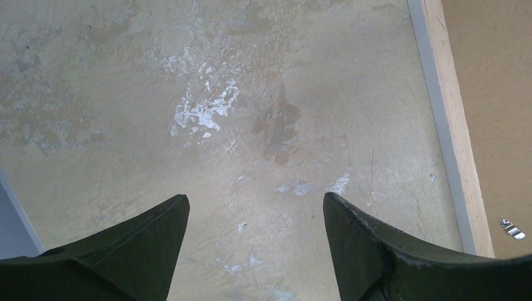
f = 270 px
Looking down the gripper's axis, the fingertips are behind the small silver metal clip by 1.4 inches.
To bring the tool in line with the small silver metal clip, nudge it right.
